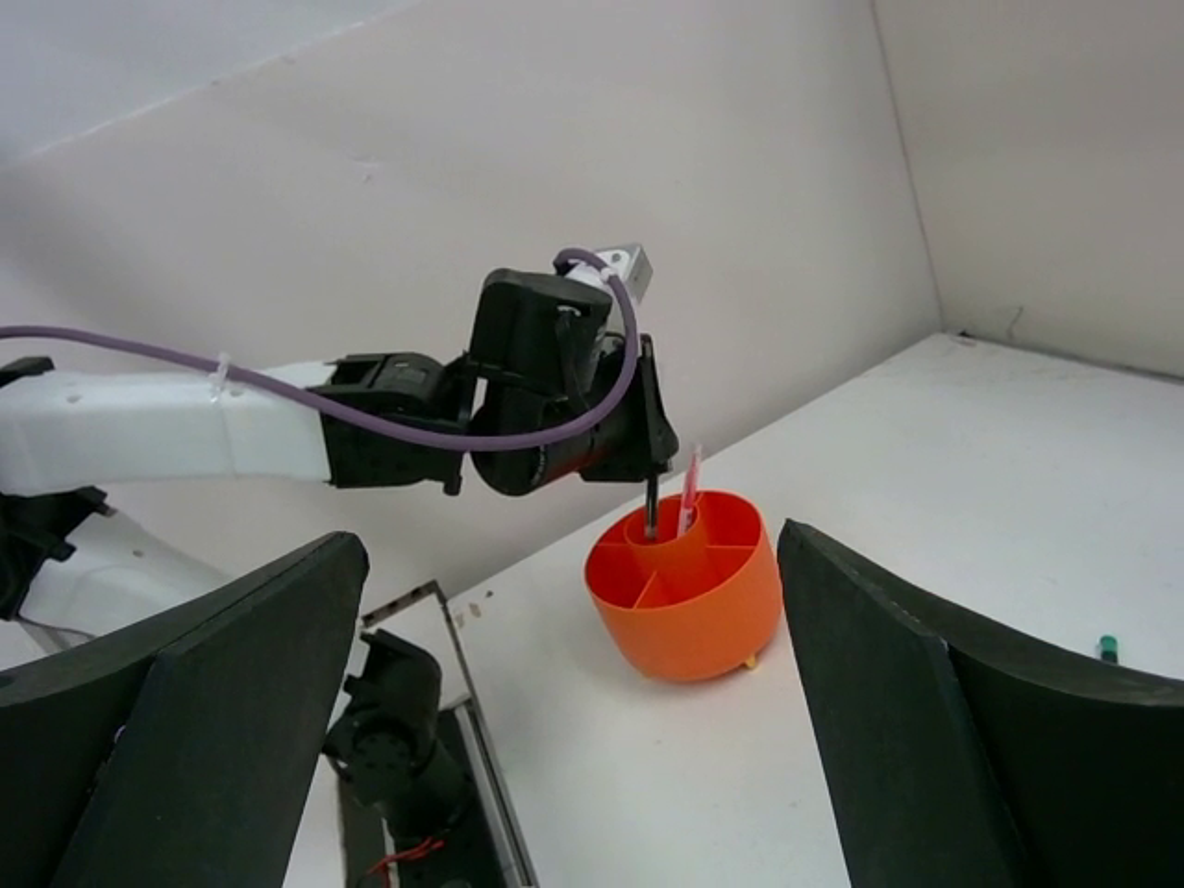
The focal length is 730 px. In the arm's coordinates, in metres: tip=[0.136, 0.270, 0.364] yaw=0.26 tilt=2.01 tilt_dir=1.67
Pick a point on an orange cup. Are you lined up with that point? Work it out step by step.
Orange cup: at (689, 605)
Where the gripper would land if lowered straight down: below the picture
Gap right in the picture ≈ -0.013 m
Gap up in the picture ≈ 0.298 m
Picture right, in the arm's axes = (cos(yaw), sin(yaw)) = (cos(0.26), sin(0.26)) = (0.966, 0.257)
Picture up, in the arm's axes = (-sin(yaw), cos(yaw)) = (-0.257, 0.966)
Move = gap right · picture right + gap up · picture up = -0.013 · (0.966, 0.257) + 0.298 · (-0.257, 0.966) = (-0.089, 0.285) m
Goal = tip + move = (0.136, 0.270) + (-0.089, 0.285) = (0.047, 0.555) m
Distance to move = √((-0.089)² + 0.285²) = 0.299 m
Lined up (within 0.02 m)? 0.299 ≥ 0.02, so no
